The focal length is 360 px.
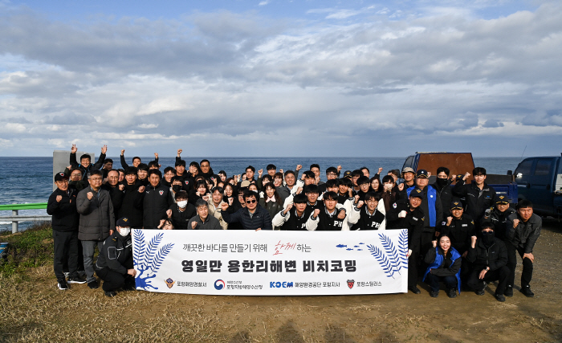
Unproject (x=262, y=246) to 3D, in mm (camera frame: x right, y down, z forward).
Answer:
(-287, 1187, 5766)

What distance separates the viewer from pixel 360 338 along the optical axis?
14.7ft

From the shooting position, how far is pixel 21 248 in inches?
319

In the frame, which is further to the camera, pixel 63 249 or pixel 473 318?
pixel 63 249

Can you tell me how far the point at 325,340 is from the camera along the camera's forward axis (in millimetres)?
4414

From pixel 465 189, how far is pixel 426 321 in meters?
3.15

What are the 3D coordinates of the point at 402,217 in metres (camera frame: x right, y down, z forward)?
(2.00, 0.75, 5.95)

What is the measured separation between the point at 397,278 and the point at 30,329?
17.1 ft

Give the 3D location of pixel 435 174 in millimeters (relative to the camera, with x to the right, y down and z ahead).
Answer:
(5098, 106, 11961)

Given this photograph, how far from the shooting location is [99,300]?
5.61 metres

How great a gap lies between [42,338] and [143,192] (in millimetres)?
2967

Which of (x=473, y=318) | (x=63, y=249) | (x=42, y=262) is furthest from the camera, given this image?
(x=42, y=262)

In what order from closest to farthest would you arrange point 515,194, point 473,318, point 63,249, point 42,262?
1. point 473,318
2. point 63,249
3. point 42,262
4. point 515,194

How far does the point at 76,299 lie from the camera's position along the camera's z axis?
5.68 meters

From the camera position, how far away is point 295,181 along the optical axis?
302 inches

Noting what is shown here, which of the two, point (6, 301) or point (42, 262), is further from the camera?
point (42, 262)

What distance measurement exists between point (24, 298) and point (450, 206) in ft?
24.0

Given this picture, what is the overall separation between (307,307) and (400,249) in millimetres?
1750

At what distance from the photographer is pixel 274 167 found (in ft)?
30.8

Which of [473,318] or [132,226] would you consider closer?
[473,318]

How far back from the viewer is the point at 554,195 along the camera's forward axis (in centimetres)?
1082

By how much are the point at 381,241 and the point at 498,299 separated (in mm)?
2016

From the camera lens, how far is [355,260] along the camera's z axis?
577 centimetres
